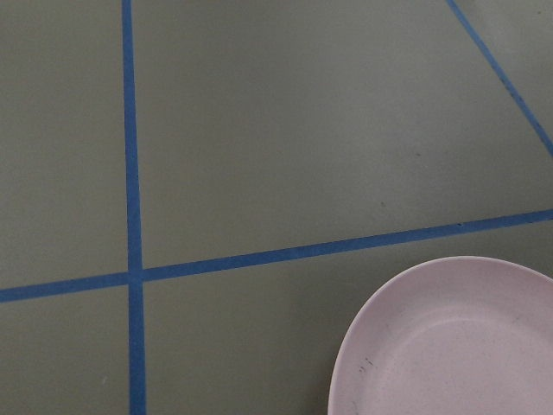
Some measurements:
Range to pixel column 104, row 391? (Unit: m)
About 0.239 meters.

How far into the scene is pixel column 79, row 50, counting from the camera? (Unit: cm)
About 37.2 centimeters.

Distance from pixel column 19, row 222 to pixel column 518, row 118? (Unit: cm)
About 43.6 centimeters.

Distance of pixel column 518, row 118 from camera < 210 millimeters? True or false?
False.

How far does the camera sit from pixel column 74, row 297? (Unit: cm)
About 26.3 centimeters.

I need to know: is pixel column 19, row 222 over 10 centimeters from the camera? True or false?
True.

